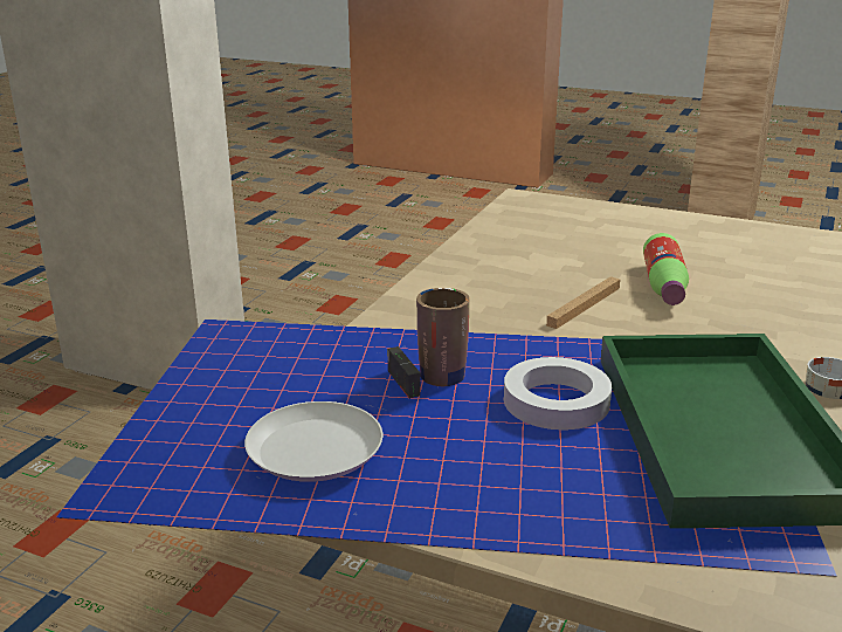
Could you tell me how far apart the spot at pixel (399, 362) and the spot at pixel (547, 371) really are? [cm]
Around 16.8cm.

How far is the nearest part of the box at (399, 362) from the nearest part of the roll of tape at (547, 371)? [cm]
Around 9.2cm.

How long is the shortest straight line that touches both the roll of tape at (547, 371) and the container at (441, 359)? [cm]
Around 5.2cm.

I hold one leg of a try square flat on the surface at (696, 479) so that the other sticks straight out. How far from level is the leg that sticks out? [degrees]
Around 90°.

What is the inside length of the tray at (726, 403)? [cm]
Around 29.4cm.

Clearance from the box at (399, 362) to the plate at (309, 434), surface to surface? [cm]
Around 7.0cm.

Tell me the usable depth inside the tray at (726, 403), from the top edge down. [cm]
Around 2.5cm.

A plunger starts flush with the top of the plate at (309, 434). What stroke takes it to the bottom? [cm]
Around 1.4cm.

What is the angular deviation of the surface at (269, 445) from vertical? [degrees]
Around 89°.

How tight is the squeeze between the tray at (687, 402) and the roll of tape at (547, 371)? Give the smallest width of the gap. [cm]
Around 0.9cm.

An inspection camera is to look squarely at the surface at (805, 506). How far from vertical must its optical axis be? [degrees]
Around 90°.

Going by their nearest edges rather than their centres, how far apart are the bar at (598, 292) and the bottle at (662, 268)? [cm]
Around 3.8cm.

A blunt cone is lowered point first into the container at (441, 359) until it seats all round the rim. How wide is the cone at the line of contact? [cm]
Around 5.1cm.

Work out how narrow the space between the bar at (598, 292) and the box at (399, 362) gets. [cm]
Around 21.9cm.

